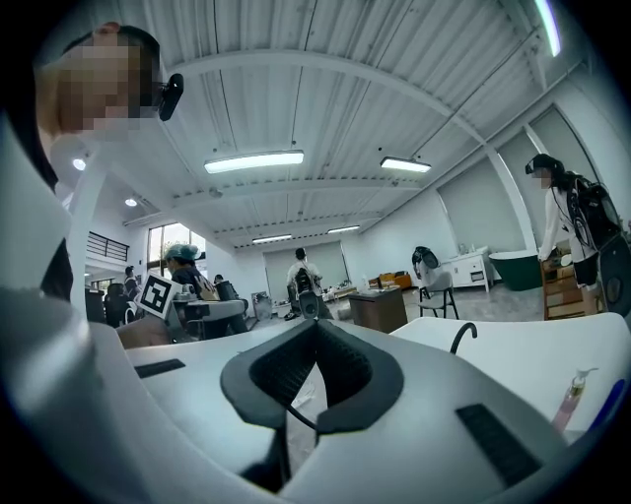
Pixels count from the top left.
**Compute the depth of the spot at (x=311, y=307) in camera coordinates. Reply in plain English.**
Somewhere near 7.3 feet.

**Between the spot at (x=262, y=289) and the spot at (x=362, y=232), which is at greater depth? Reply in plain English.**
The spot at (x=362, y=232) is more distant.

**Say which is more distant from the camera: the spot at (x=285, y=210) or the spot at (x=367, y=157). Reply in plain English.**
the spot at (x=285, y=210)

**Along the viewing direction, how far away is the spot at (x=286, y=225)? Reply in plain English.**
About 14.6 feet from the camera.

